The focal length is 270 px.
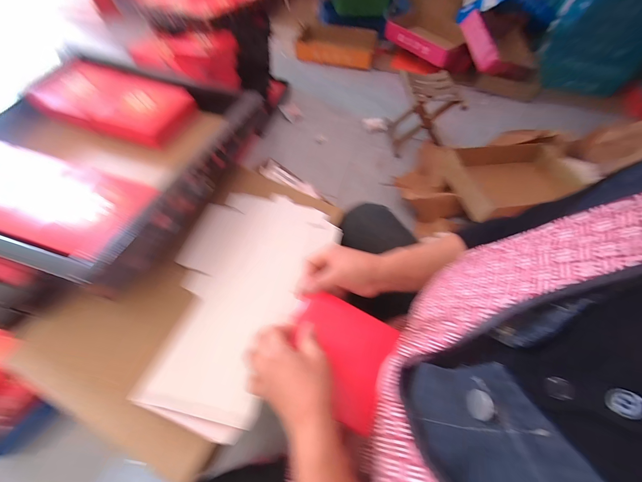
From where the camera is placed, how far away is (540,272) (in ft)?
0.628

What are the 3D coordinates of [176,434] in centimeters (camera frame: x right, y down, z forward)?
(-17.9, 23.9, 33.4)

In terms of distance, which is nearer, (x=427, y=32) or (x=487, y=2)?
(x=487, y=2)

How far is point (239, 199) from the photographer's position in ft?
1.688

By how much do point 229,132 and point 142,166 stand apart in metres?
0.172

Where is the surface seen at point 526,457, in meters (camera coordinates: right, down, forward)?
(0.106, 0.111, 0.138)

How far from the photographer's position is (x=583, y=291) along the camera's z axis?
16.6 cm

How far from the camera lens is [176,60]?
0.904 metres

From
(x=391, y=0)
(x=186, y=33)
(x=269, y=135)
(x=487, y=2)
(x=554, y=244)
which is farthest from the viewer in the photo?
(x=391, y=0)

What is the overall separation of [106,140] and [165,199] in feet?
0.894

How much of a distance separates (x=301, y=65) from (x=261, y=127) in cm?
87.0

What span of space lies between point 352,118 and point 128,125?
1239 millimetres

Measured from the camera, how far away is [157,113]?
514 millimetres

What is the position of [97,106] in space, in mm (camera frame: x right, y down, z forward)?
(-398, -241, 482)

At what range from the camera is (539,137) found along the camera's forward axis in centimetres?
116.3

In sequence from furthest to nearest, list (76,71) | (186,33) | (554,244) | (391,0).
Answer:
1. (391,0)
2. (186,33)
3. (76,71)
4. (554,244)

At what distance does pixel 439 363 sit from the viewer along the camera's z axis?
0.651 feet

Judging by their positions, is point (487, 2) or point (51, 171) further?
point (487, 2)

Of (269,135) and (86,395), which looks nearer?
(86,395)

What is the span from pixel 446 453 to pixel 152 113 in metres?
0.642

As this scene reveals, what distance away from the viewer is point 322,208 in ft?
1.693

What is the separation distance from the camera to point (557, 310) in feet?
0.567

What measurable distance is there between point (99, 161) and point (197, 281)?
0.296 m
